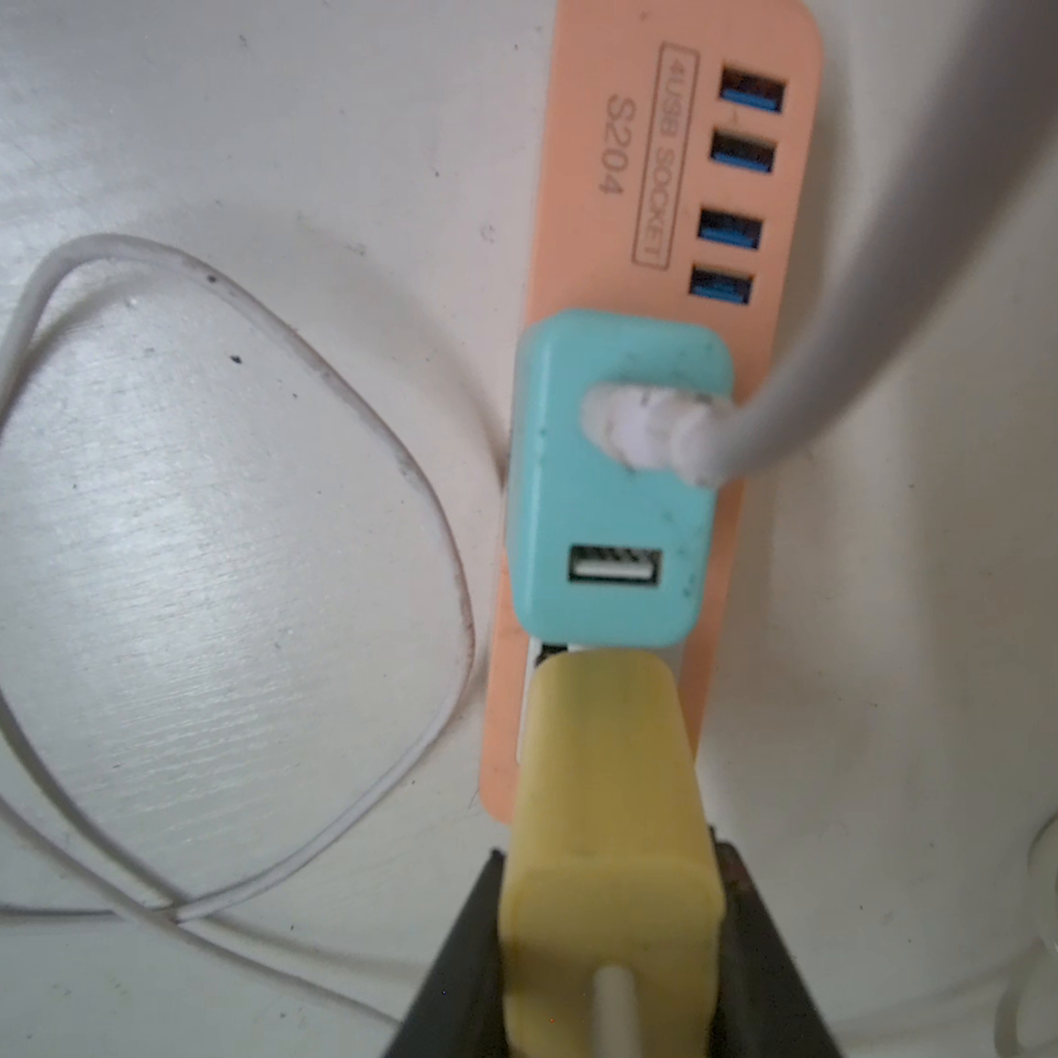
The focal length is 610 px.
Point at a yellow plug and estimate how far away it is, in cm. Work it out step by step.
Position in the image: (612, 894)
Edges: (505, 869), (717, 869)
Size in the image = 717 - 505 = 212 px
Real size: about 2.4 cm
Distance = focal length * real size / size in the image = 610 * 2.4 / 212 = 6.9 cm
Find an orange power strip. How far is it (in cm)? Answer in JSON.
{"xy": [685, 85], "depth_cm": 10.5}
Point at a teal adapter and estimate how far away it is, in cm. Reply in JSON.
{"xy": [606, 528], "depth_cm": 9.3}
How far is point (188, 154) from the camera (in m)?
0.122
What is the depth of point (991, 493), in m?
0.175
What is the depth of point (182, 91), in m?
0.120
